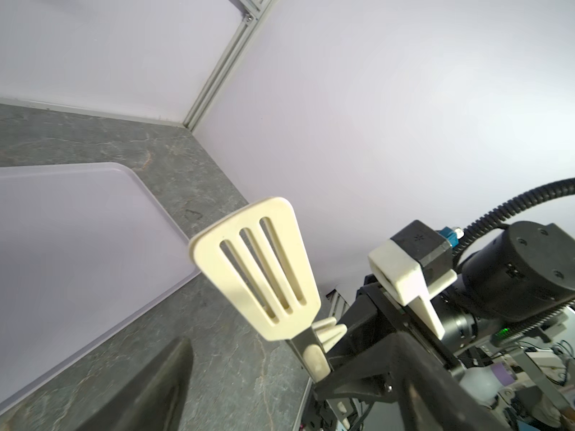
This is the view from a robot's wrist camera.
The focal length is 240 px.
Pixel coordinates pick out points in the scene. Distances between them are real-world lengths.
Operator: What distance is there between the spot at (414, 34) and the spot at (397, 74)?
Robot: about 8.9 cm
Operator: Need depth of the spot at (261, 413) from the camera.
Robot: about 38.7 cm
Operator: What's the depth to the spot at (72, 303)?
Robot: about 30.4 cm
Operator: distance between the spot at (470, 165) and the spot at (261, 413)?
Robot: about 68.2 cm
